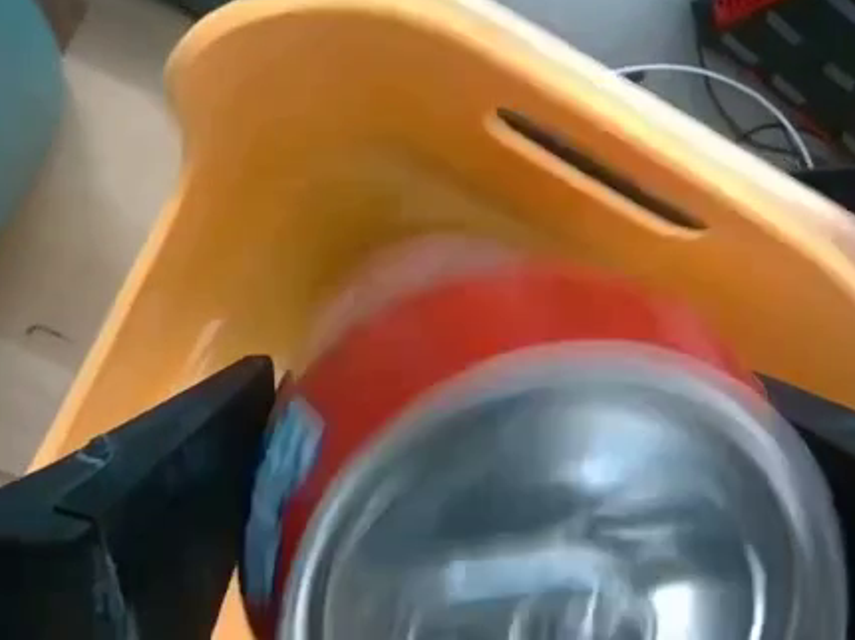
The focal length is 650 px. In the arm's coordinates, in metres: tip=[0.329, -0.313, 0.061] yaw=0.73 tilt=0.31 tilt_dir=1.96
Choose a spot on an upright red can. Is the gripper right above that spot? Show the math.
Upright red can: pixel (543, 462)
Going straight down, the gripper lands at: (491, 389)
Gap right in the picture ≈ -0.006 m (measured in the arm's xy plane; from this camera angle, the point appears right of the landing spot)
Gap up in the picture ≈ 0.005 m (measured in the arm's xy plane; from this camera angle, the point appears below the landing spot)
Picture right, in the arm's axes = (cos(yaw), sin(yaw)) = (cos(0.73), sin(0.73)) = (0.745, 0.667)
Picture up, in the arm's axes = (-sin(yaw), cos(yaw)) = (-0.667, 0.745)
Move = gap right · picture right + gap up · picture up = -0.006 · (0.745, 0.667) + 0.005 · (-0.667, 0.745) = (-0.008, 0.000) m
Goal = tip + move = (0.329, -0.313) + (-0.008, 0.000) = (0.321, -0.313) m
Length of the move = √((-0.008)² + 0.000²) = 0.008 m
Lined up (within 0.02 m)? 0.008 < 0.02, so yes
